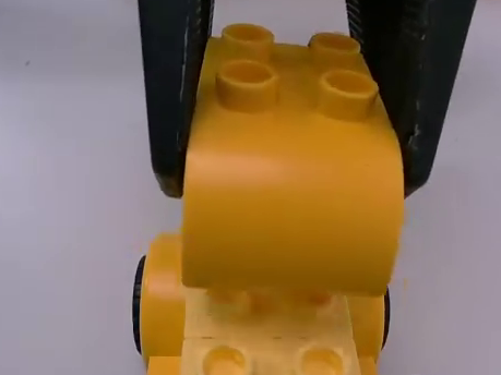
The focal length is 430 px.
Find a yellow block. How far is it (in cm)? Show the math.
Position in the image: (294, 174)
Edge pixels: (187, 154), (401, 164)
Apparent size = √((401 − 187)² + (164 − 154)²) = 214 px
Real size ≈ 3.1 cm
Depth = focal length × real size ÷ apparent size = 430 × 3.1 ÷ 214 = 6.2 cm
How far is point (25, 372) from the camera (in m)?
0.113
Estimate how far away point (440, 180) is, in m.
0.176
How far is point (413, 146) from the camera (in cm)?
6.5
